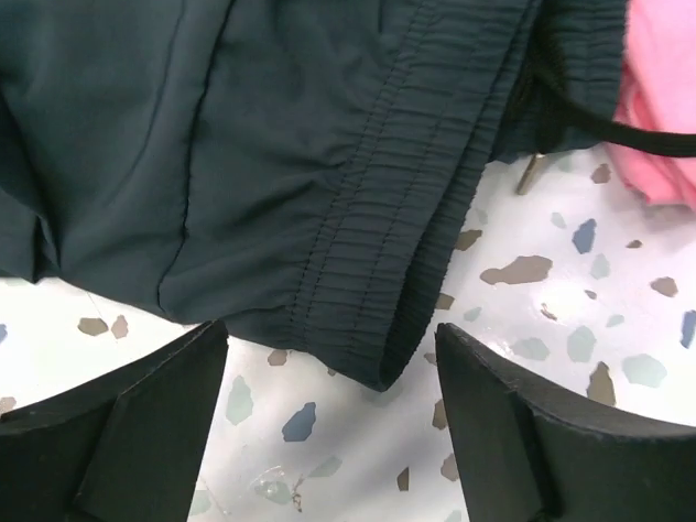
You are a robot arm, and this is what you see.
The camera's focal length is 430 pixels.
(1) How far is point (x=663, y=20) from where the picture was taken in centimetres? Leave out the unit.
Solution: 17.3
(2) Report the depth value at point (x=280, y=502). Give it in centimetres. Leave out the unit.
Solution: 18.0
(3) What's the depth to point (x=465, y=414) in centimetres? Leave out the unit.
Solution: 11.2
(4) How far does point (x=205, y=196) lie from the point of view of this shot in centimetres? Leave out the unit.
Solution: 15.4
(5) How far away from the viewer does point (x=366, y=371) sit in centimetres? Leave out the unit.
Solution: 14.8
